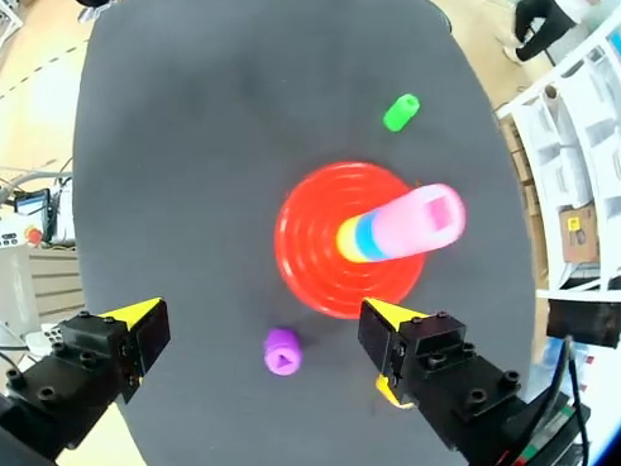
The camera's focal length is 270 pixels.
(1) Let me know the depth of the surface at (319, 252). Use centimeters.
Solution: 26.6
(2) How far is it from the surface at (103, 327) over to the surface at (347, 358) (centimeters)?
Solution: 27.4
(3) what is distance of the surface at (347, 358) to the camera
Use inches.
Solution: 11.2
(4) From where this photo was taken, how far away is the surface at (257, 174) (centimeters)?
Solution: 29.0
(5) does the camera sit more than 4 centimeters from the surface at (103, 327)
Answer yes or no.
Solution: Yes.
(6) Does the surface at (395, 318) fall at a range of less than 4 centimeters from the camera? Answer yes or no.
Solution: No.
